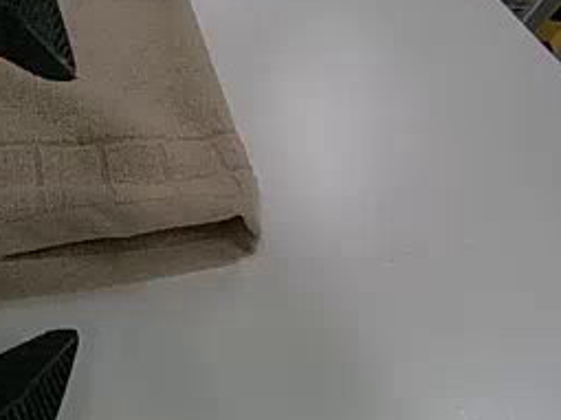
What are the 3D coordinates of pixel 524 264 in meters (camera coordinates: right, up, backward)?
(0.151, -0.034, -0.299)

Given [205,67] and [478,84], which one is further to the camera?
[478,84]

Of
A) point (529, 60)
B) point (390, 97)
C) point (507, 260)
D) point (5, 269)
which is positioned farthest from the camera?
point (529, 60)

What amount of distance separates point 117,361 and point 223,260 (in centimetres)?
6.8

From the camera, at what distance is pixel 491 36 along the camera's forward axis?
0.477m

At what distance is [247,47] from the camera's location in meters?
0.342

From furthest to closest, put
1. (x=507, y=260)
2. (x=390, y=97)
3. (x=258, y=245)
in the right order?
(x=390, y=97)
(x=507, y=260)
(x=258, y=245)

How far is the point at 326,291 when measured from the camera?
0.243 m

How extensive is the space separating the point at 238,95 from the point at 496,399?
225 mm

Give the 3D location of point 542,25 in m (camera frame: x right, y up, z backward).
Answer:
(1.185, 0.838, -2.164)

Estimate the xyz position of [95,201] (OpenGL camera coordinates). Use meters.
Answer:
(-0.085, 0.004, -0.218)

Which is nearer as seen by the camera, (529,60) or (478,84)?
(478,84)

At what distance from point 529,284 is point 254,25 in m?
0.262

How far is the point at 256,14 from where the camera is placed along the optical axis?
1.219ft

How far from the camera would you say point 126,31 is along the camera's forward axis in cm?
29.5

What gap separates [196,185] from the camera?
24.3 centimetres

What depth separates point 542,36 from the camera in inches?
85.70

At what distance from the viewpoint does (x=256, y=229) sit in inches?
9.76

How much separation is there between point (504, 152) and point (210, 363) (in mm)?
279

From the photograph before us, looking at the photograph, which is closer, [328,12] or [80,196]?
[80,196]

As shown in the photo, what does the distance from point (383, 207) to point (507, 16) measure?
36.1 centimetres

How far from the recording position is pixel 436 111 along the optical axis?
0.369m

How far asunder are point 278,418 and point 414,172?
0.186 meters
